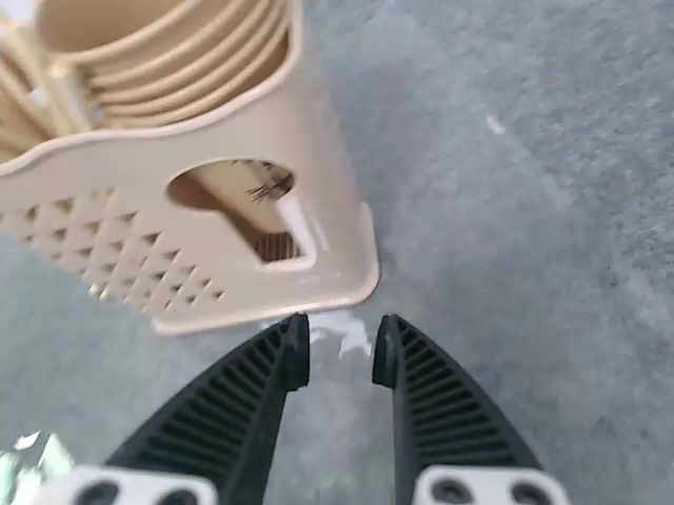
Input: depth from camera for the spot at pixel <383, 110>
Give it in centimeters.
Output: 35.0cm.
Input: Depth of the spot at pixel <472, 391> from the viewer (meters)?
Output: 0.100m.
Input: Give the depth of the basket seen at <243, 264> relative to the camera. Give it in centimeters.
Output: 22.4cm.
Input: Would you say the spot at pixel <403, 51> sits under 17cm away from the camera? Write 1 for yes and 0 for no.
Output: 0
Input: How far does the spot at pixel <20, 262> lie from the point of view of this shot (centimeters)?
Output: 37.1cm.
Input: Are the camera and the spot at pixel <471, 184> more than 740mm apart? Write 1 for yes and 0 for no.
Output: 0
